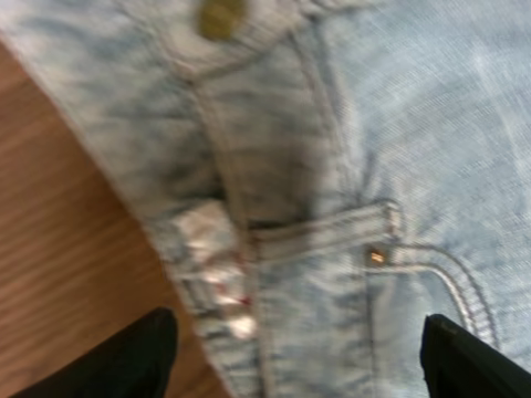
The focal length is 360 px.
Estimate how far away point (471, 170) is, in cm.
13.7
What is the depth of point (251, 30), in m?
0.121
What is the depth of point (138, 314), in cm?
14.1
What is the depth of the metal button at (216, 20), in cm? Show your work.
Physical span: about 1.4 cm
Opposite edges: (199, 20), (242, 20)
Span in the image = 242 - 199 = 43 px
Distance = focal length * physical span / span in the image = 360 * 1.4 / 43 = 11.7 cm
